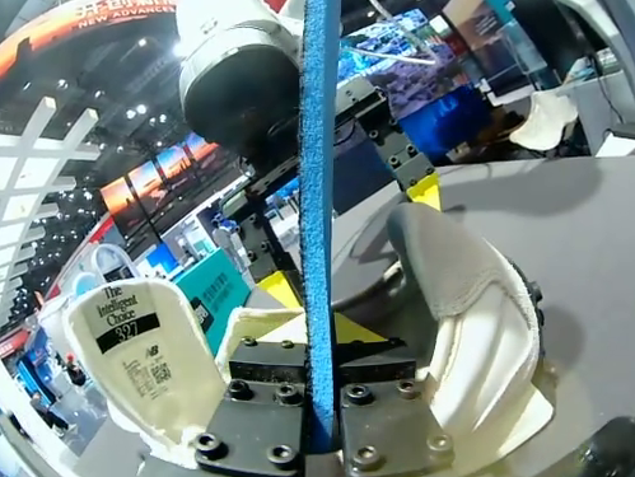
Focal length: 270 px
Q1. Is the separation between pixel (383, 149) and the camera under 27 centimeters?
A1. Yes.

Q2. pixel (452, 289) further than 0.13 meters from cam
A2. No.

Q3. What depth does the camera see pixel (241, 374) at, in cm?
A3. That's 8 centimeters.

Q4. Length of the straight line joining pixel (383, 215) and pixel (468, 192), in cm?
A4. 23 centimeters or so.

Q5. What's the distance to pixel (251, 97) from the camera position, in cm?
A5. Looks like 12 centimeters.

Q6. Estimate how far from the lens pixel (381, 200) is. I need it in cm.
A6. Close to 76 centimeters.

